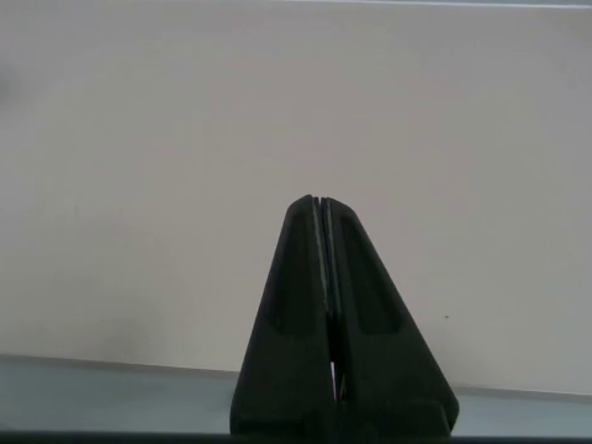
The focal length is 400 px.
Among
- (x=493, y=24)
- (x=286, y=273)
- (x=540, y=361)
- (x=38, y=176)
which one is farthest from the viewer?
(x=493, y=24)

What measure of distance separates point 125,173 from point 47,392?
7.53 inches

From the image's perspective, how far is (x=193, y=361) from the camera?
0.269 m

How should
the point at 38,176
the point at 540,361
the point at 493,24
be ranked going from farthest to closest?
the point at 493,24
the point at 38,176
the point at 540,361

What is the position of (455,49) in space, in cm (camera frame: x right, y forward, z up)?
(19.4, 49.3, 21.0)

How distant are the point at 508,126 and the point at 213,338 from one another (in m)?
0.346

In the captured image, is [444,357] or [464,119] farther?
[464,119]

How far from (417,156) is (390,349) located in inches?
13.24

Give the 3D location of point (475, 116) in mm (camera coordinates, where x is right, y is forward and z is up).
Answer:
(184, 416, 108)

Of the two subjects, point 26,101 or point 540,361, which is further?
point 26,101

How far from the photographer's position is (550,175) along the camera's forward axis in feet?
1.191

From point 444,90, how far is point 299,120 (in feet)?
0.545

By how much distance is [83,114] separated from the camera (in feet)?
1.397

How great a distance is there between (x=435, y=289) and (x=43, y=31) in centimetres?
58.6

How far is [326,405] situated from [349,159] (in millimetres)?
331

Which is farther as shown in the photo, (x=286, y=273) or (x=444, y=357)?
(x=444, y=357)

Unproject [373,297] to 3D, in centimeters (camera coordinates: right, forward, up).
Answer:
(1.5, 8.0, -1.5)

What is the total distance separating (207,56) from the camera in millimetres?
490

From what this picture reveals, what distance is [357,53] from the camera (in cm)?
49.0

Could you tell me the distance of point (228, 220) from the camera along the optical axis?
1.113 ft

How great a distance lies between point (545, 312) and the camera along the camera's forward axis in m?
0.285

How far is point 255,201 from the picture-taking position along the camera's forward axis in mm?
349

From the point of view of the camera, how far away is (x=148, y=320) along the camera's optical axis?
0.287 meters
